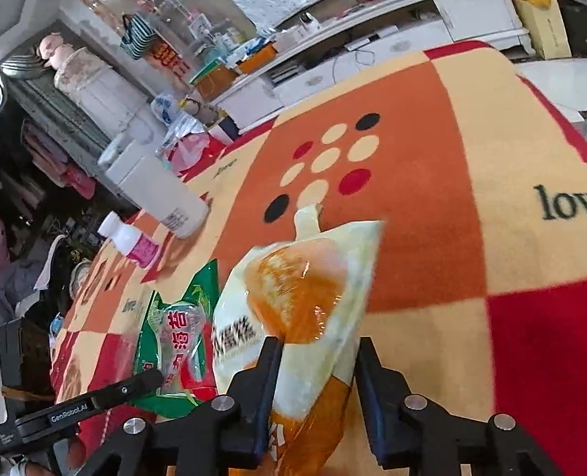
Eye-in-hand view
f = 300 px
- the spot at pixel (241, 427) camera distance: 2.7 inches
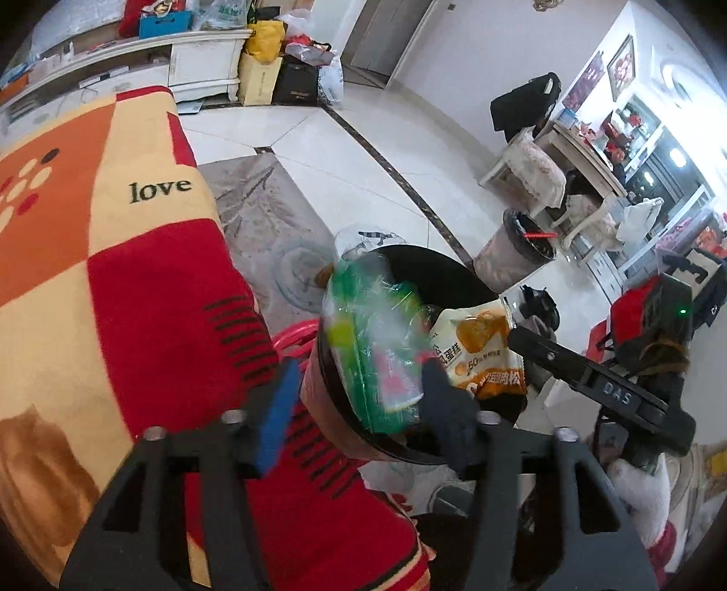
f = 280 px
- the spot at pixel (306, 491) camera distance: 4.4 inches
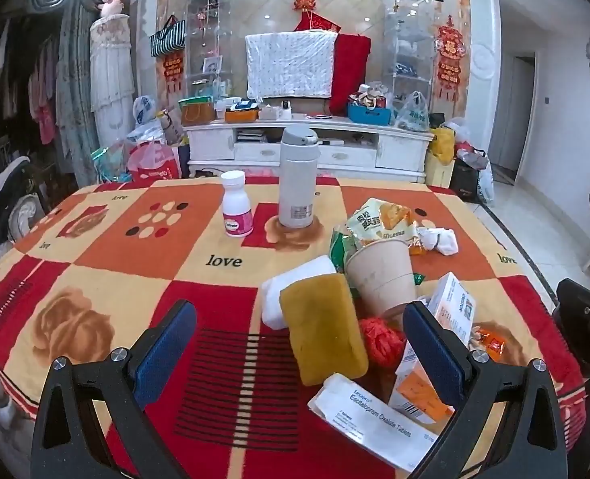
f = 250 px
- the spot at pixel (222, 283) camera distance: 12.9 inches
